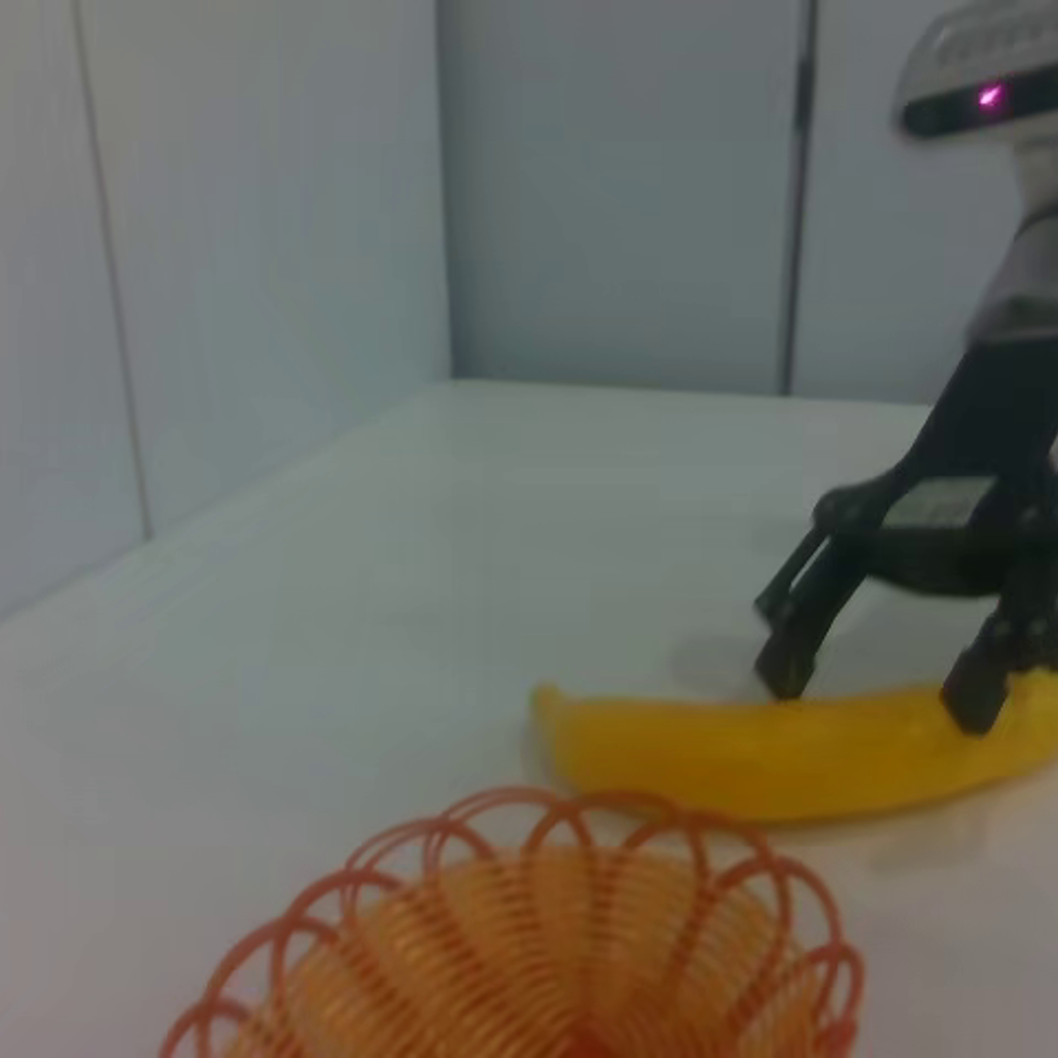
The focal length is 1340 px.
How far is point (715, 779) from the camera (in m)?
0.435
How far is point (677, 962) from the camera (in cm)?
34.2
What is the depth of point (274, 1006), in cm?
31.1
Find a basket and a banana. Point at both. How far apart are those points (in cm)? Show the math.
Basket: pixel (563, 942), depth ≈ 35.0 cm
Banana: pixel (783, 761), depth ≈ 43.2 cm
Difference across the image ≈ 8.9 cm
Depth difference = 43.2 - 35.0 = 8.2 cm
Distance = √(difference across the image² + depth difference²) = √(8.9² + 8.2²) = 12.1 cm
